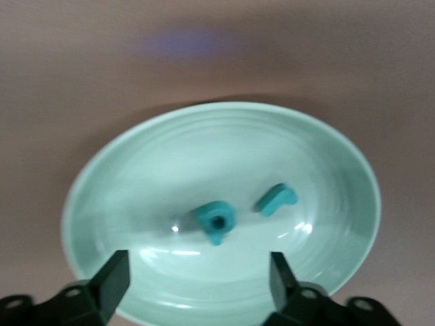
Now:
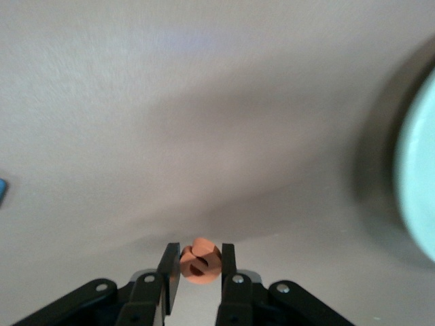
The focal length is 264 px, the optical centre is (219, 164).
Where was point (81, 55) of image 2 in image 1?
out of view
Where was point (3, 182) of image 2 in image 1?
out of view
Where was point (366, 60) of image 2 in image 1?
[51, 124]
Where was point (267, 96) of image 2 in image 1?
out of view
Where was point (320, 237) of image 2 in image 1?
[38, 270]
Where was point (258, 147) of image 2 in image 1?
out of view
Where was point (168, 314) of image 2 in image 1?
on the gripper
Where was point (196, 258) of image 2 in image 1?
moved
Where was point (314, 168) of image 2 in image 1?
[15, 214]
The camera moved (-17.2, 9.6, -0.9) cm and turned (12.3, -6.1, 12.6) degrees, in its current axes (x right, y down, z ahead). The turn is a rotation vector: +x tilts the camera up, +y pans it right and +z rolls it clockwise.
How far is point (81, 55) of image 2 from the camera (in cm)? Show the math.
In image 1: out of view, so can't triangulate
Depth by eye ≈ 15.7 cm
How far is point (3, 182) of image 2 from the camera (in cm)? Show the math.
In image 1: out of view, so can't triangulate
Depth by eye ≈ 17.4 cm
